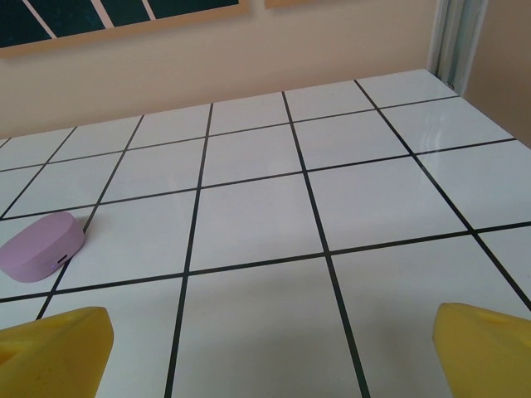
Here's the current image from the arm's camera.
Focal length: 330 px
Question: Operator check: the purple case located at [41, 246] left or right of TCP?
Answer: That's left.

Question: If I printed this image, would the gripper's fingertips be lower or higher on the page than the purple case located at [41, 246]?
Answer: The gripper's fingertips are lower in the image.

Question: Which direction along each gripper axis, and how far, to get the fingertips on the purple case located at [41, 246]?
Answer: Shift 16.7 centimetres to the left, 6.4 centimetres down and 13.1 centimetres forward.

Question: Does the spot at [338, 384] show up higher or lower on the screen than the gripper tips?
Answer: The spot at [338, 384] is lower in the 2D image.

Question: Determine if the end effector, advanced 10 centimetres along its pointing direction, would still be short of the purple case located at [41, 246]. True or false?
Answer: True.

